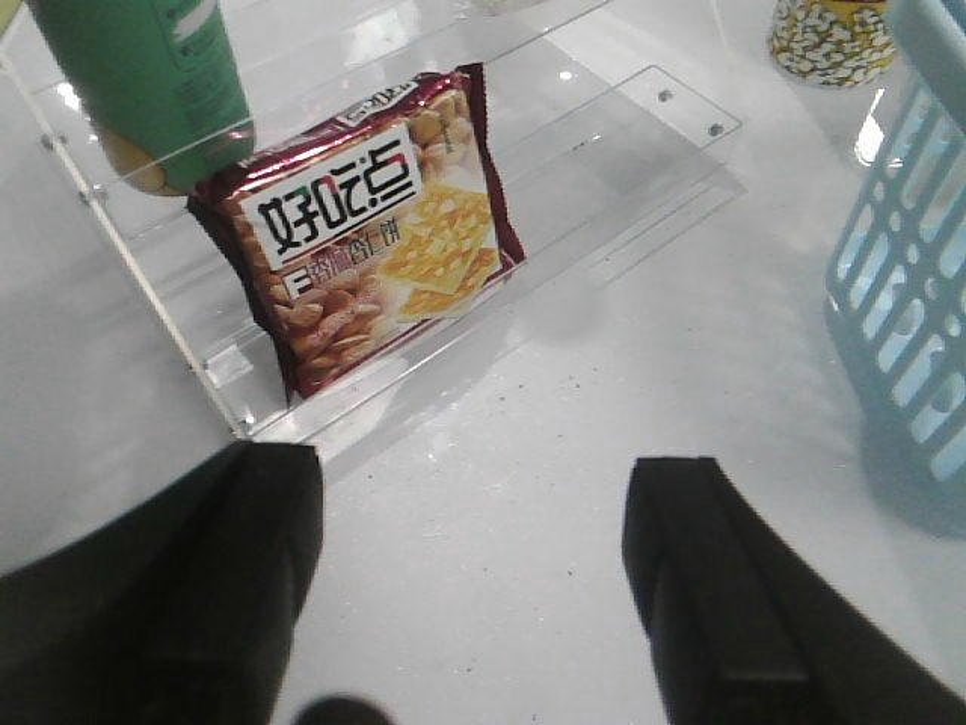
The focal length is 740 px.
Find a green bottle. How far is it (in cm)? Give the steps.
Location: (144, 83)
Edges: (84, 109), (227, 35)
Size in pixels = √((227 − 84)² + (109 − 35)²) = 161 px
Real size ≈ 6.5 cm
Depth = focal length × real size / size in pixels = 740 × 6.5 / 161 = 29.9 cm
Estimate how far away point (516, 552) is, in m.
0.340
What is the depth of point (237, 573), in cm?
8.3
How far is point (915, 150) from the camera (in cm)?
31.1
